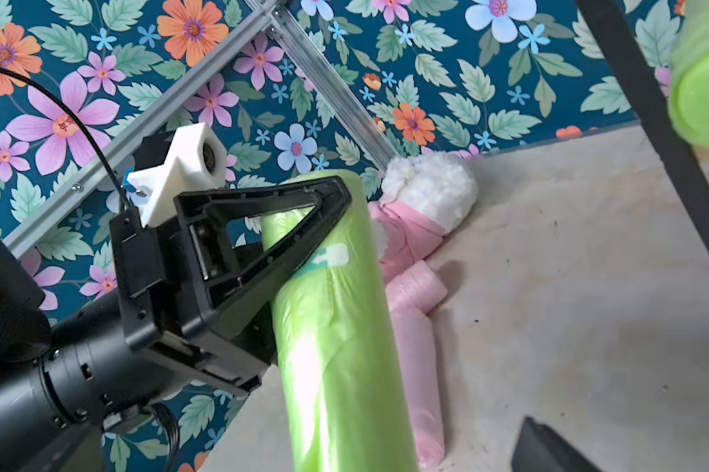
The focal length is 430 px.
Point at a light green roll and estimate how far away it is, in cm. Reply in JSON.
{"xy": [351, 438], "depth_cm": 13.8}
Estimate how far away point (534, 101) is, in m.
0.587
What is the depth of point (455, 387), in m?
0.407
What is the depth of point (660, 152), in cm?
19.6
